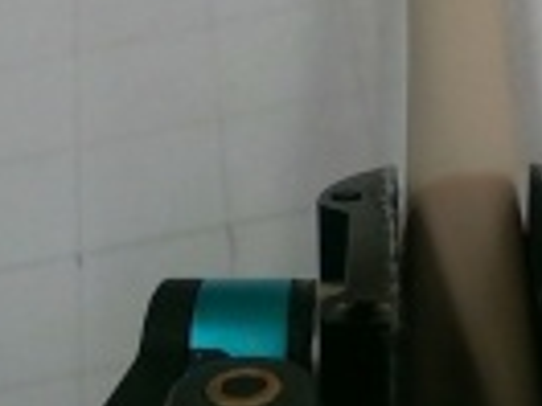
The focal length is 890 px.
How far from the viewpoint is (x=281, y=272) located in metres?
0.135

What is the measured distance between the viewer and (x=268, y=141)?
0.146 m

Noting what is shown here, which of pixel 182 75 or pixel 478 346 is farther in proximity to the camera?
pixel 182 75

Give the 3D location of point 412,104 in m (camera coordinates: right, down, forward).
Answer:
(0.018, -0.013, 0.114)

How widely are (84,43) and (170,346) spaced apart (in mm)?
95

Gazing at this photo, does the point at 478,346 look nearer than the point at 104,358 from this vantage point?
Yes

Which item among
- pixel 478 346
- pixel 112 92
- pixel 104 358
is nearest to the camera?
pixel 478 346

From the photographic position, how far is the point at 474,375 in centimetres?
8.8

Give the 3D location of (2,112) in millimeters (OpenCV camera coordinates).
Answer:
(-46, -16, 161)

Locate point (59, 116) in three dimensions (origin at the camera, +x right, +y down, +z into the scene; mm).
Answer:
(-35, -15, 157)

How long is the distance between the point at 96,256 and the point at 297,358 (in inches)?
2.83

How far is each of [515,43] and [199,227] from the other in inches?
2.33

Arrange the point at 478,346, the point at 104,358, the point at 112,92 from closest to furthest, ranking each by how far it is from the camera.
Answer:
1. the point at 478,346
2. the point at 104,358
3. the point at 112,92

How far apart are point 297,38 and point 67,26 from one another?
4.3cm

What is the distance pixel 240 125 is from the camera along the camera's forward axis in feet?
0.487

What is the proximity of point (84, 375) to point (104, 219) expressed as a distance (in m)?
0.025

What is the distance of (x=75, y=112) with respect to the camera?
15.7 centimetres

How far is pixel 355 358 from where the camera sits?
73 millimetres

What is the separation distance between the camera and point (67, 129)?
0.512 ft

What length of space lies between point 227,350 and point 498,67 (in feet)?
0.180

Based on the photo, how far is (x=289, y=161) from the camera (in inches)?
5.63

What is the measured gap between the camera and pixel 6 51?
167 millimetres
